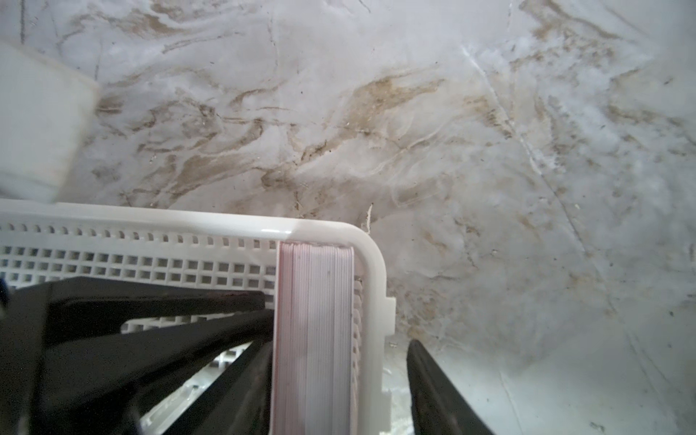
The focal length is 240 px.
What depth would a depth sensor at the camera report for pixel (406,142)? Roughly is fine.
Close to 149 mm.
Looking at this photo, is pixel (593,385) farther from the camera than pixel (199,74)? (Y/N)
N
please estimate depth for pixel (416,33)
Roughly is fine.
It's roughly 155 mm from the lens.
How far does pixel (227,178) lie from the point of view of this shot? Roughly is fine.
It's roughly 154 mm from the lens.
Could you estimate how far pixel (462,70) is from the camera? Roughly is fine.
Its depth is about 151 mm.
What's the camera depth reading for pixel (456,302)? Roughly is fine.
Looks like 139 mm.
How far is pixel (462,70) away from pixel (593,385)? Roughly is fine.
The distance is about 181 mm.
